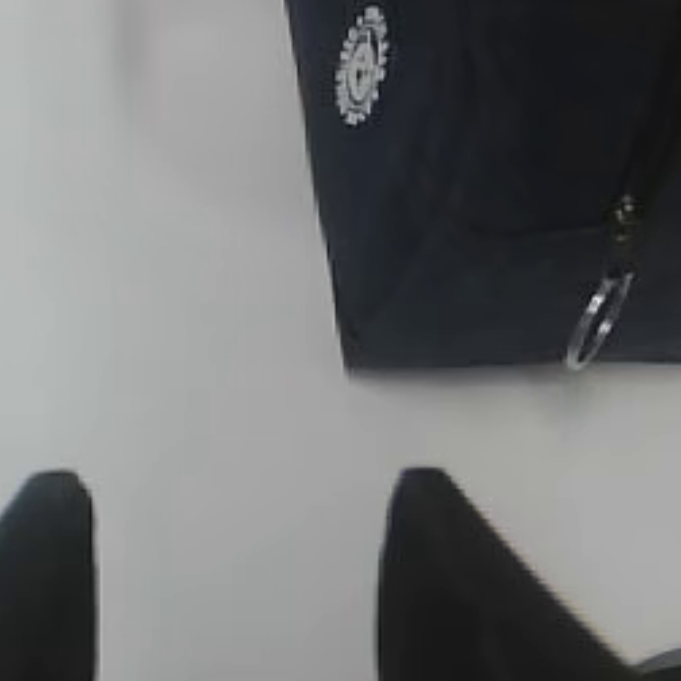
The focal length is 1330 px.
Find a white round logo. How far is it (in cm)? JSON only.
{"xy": [363, 63], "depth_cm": 39.1}
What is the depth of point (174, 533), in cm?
37.8
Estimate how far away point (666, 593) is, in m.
0.366
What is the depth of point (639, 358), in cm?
39.6
